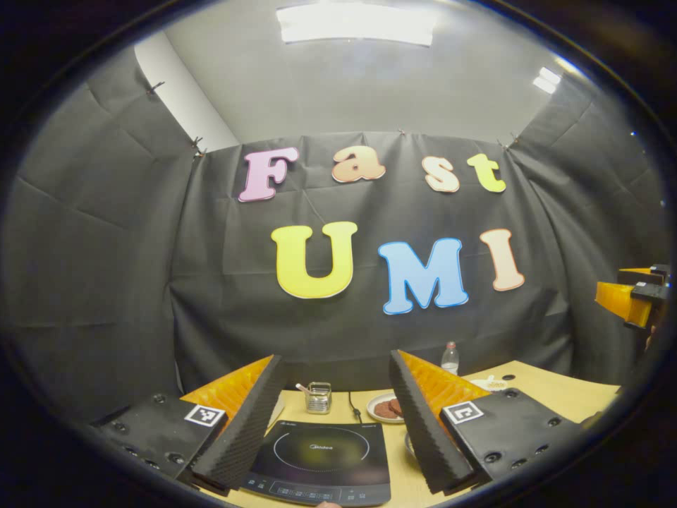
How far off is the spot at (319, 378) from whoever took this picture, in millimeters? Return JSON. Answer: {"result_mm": 773}
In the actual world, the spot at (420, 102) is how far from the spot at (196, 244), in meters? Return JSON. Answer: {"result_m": 2.480}
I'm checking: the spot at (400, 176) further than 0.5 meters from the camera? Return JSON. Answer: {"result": true}
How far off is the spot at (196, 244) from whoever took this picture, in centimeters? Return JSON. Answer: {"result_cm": 91.3}
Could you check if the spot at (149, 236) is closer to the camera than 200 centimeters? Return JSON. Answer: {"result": true}
